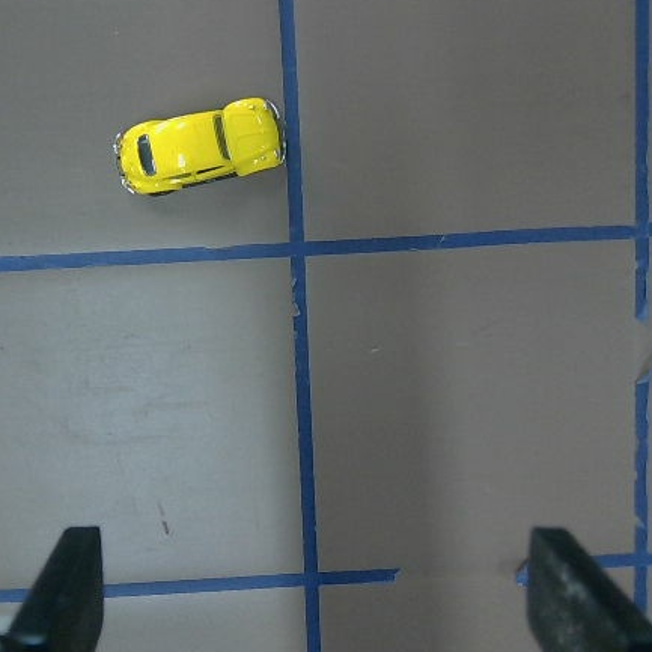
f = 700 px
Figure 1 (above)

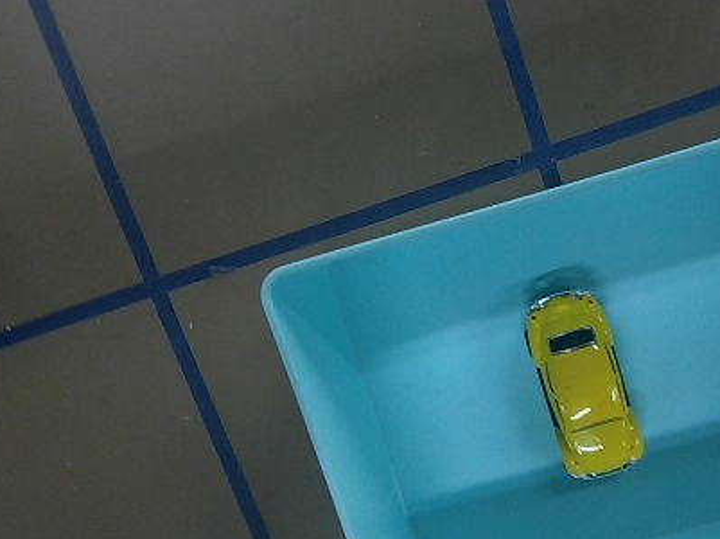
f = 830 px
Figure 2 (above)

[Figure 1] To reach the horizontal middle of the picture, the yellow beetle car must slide right.
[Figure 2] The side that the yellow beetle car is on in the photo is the right.
